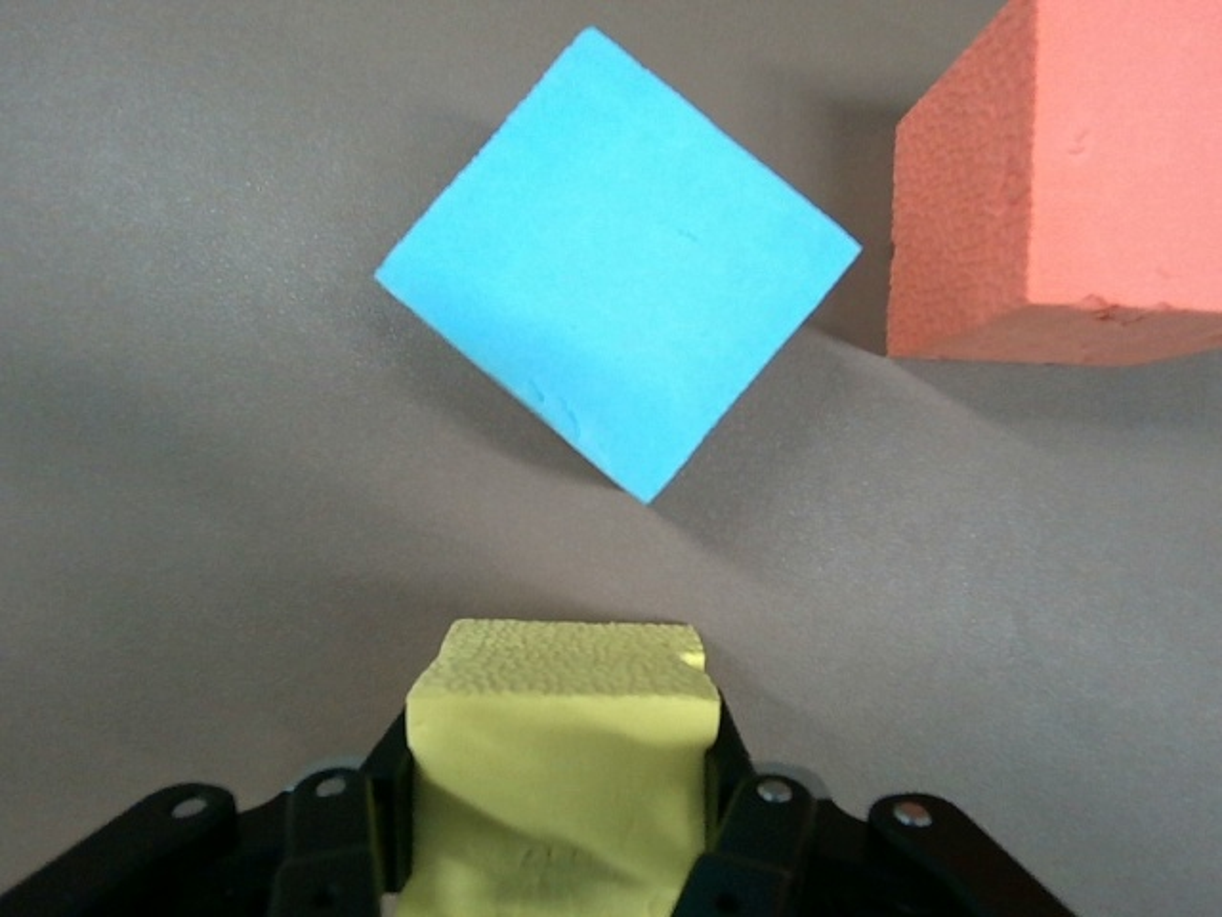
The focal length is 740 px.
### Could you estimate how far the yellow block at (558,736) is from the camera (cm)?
Relative to the camera, the yellow block at (558,736) sits at a depth of 12.6 centimeters.

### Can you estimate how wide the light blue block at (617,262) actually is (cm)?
To fit around the light blue block at (617,262), the fingers should spread 6.0 centimeters.

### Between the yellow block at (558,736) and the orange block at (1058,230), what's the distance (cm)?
distance from the yellow block at (558,736) to the orange block at (1058,230) is roughly 12.2 centimeters

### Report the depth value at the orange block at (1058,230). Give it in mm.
From the viewpoint of this photo, the orange block at (1058,230) is 126 millimeters away.

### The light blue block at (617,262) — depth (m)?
The light blue block at (617,262) appears at a camera distance of 0.125 meters.

